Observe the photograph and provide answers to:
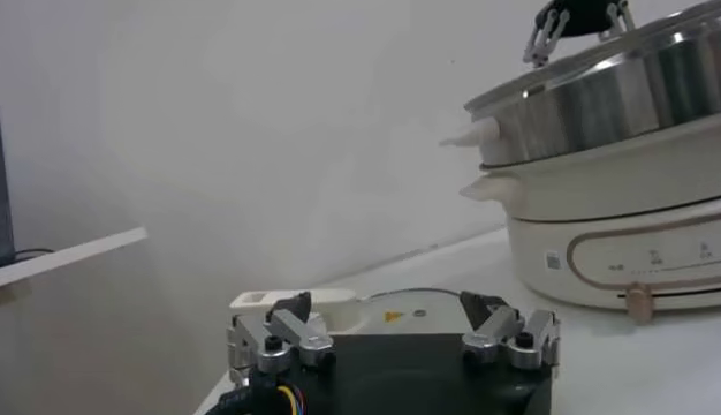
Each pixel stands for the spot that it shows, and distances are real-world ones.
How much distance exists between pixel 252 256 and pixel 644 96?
697 mm

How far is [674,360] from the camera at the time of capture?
252 mm

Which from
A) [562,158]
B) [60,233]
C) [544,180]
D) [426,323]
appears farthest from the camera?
[60,233]

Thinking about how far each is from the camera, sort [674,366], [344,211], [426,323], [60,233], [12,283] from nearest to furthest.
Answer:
[674,366] < [426,323] < [12,283] < [344,211] < [60,233]

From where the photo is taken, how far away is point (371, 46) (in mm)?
709

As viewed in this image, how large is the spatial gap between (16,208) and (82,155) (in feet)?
0.653

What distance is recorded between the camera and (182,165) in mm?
773

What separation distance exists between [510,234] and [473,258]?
0.200 m

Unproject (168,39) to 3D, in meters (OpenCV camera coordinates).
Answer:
(-0.371, -0.324, 0.738)

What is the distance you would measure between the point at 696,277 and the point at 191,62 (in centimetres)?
81.1

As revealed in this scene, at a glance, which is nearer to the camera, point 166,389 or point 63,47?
point 63,47

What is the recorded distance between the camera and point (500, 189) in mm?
373

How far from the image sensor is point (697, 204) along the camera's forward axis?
26.7cm

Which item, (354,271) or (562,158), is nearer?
(562,158)

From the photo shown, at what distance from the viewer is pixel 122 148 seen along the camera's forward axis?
779 millimetres

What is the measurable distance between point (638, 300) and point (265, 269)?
653mm

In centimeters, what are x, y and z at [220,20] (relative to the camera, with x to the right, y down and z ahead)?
(-26.6, -35.5, 72.5)

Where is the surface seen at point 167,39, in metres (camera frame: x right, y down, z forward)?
(-0.373, -0.324, 0.738)

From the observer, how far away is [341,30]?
71.0 cm

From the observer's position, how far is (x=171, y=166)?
2.545 ft

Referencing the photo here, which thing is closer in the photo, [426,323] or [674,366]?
[674,366]

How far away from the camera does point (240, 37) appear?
2.385 ft

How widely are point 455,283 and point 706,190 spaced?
316mm
